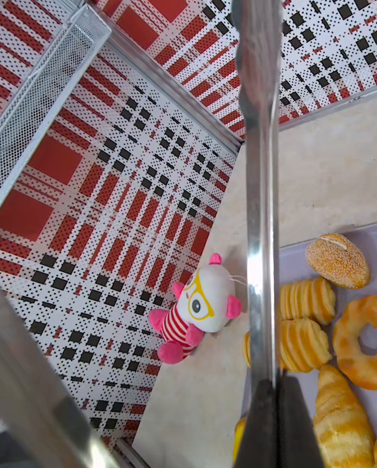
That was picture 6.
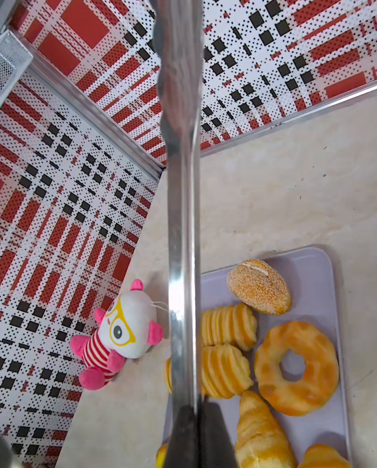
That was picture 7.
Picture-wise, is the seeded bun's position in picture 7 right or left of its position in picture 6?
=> left
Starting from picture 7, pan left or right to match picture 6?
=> left
